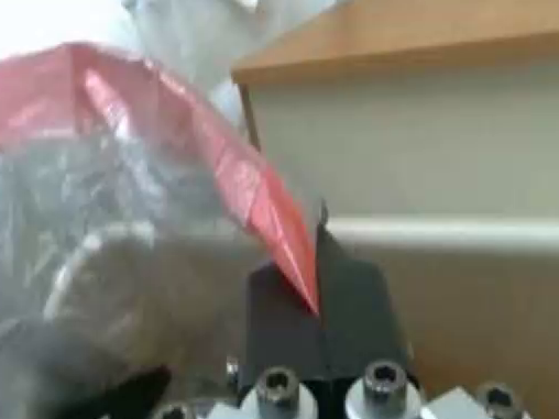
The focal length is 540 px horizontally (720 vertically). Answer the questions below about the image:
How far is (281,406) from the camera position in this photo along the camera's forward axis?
9.0 cm

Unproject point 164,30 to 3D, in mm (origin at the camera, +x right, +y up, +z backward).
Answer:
(-135, 157, -618)

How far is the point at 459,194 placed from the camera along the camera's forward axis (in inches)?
17.41

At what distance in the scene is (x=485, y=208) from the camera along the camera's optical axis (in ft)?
1.411

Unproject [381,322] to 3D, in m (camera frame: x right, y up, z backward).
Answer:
(0.021, -0.017, -0.109)

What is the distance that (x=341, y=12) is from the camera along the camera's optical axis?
2.083ft

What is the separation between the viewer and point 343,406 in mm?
98

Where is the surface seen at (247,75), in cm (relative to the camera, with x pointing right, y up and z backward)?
(-3.5, 10.5, -55.6)

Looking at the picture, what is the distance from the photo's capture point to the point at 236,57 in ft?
2.242

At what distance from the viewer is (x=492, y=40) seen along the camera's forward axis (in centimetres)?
36.3

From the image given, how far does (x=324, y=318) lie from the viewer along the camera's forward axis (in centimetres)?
11.1

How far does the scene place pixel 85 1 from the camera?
1.633ft
